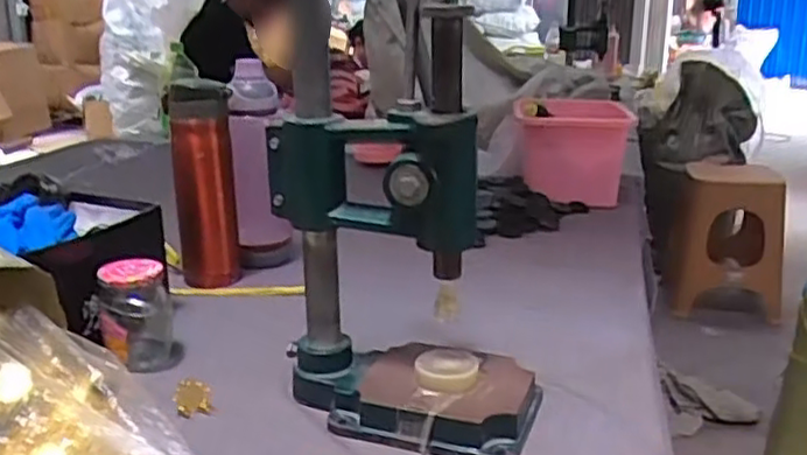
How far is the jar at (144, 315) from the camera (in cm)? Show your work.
Edge pixels: (124, 258), (150, 372)
Physical size ≈ 10.8 cm
Size in pixels = √((150 - 124)² + (372 - 258)²) = 117 px
Focal length ≈ 760 px
Distance = focal length · physical size / size in pixels = 760 · 10.8 / 117 = 70.2 cm
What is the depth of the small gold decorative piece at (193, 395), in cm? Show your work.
Edge pixels: (173, 398), (211, 398)
Physical size ≈ 3.1 cm
Size in pixels = 211 - 173 = 38 px
Distance = focal length · physical size / size in pixels = 760 · 3.1 / 38 = 62.0 cm
